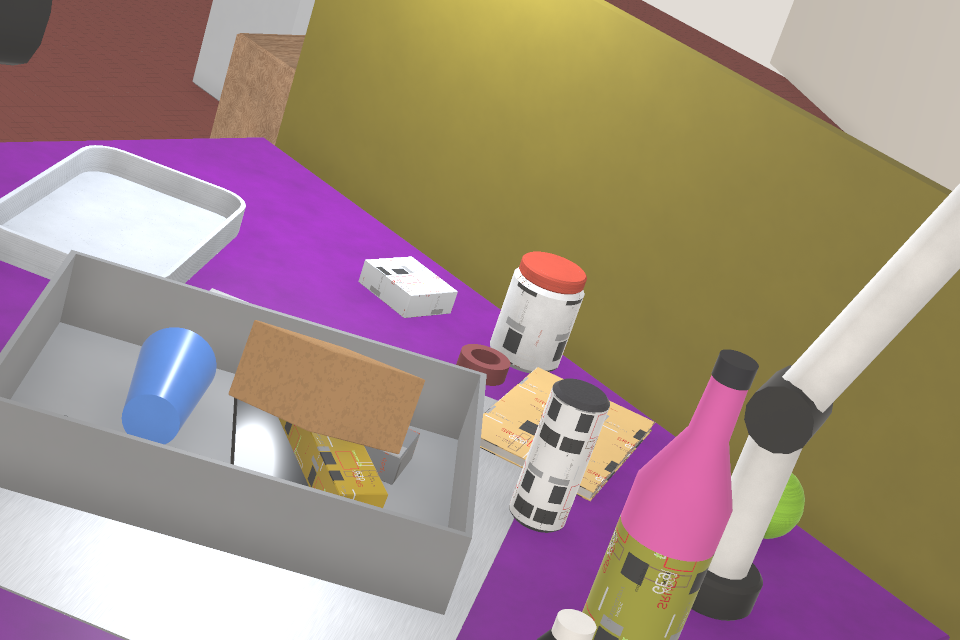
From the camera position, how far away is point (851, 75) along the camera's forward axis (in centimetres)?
604.9

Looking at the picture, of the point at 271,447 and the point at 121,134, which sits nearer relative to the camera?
the point at 271,447

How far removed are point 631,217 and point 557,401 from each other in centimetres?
42.5

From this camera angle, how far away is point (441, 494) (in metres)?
1.591

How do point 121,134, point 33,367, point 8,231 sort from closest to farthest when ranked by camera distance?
point 33,367 < point 8,231 < point 121,134

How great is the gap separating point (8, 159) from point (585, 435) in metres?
0.795

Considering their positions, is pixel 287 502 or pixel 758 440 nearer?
pixel 287 502

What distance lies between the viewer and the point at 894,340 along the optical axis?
1.706 metres

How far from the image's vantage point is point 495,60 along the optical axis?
6.673 feet

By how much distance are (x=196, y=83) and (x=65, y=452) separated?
3.175 metres

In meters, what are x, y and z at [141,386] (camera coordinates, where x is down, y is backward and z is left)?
(0.055, -1.487, 0.282)

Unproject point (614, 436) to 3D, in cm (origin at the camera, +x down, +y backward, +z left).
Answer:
(11.7, -178.6, -13.5)

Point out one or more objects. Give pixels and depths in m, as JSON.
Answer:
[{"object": "cup", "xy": [167, 383], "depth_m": 1.492}, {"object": "tray", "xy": [117, 216], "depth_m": 1.917}]

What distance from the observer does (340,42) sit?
2.213m

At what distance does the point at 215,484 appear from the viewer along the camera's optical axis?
138.7cm

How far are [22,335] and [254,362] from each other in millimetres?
192

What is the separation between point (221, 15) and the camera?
436.2 centimetres

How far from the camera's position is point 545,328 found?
1860 millimetres
